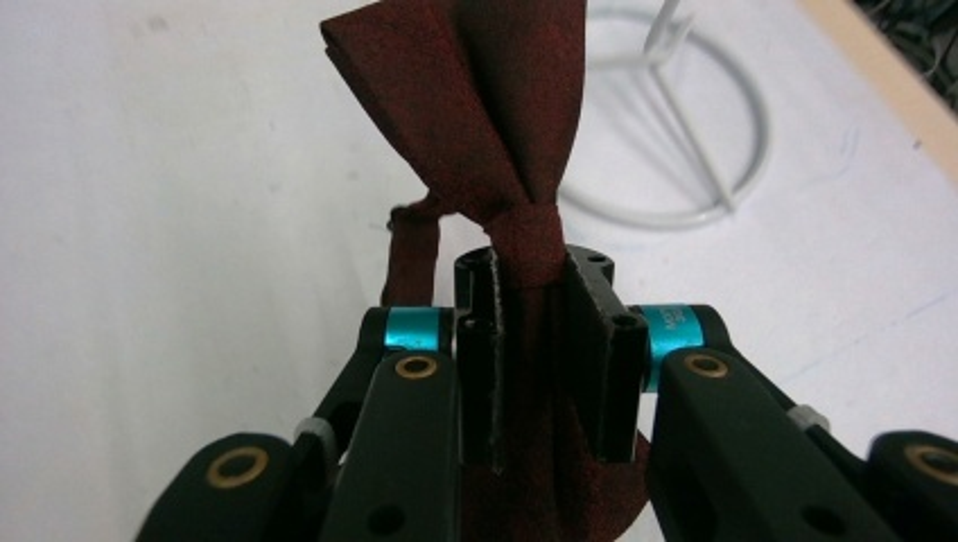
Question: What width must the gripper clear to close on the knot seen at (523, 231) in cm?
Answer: Around 1.4 cm, I'd say.

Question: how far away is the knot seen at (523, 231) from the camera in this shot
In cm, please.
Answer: I'd estimate 9.8 cm.

